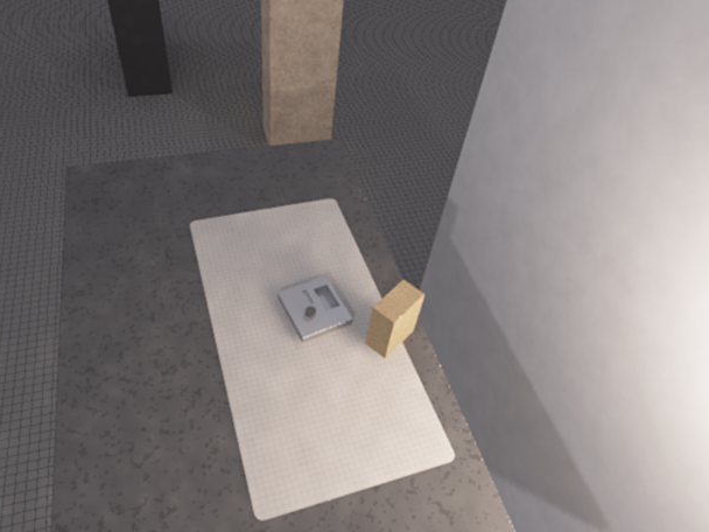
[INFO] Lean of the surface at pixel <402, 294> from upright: 90°
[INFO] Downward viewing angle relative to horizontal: 49°
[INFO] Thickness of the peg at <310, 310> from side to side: 1.8 cm
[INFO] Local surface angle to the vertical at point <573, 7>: 0°
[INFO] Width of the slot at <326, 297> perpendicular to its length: 2.6 cm
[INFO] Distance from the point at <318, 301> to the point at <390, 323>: 16.0 cm
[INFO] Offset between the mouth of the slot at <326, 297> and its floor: 1.3 cm
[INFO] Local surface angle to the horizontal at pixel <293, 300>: 0°
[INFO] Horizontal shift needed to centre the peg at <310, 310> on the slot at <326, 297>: 4.4 cm
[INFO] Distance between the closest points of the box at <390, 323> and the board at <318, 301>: 4.0 cm
